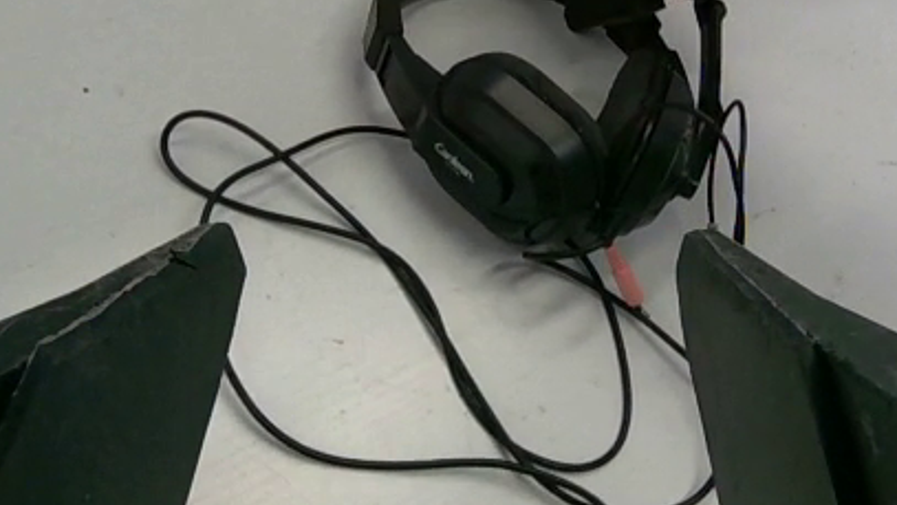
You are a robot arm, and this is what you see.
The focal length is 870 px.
- Hey, the gripper's getting a bit close to the headphones at 536,144 — which way should it scoot sideways to line up?
- right
- Name the horizontal side of the pink plug at 627,272, as seen in the picture, where the gripper is.
- left
- Hey, if I nudge the gripper 30cm forward, are the fingertips going to end up short of the pink plug at 627,272? (yes/no)
- no
- From the pink plug at 627,272, which vertical direction in the image leads to the headphones at 536,144? Say up or down.
- up
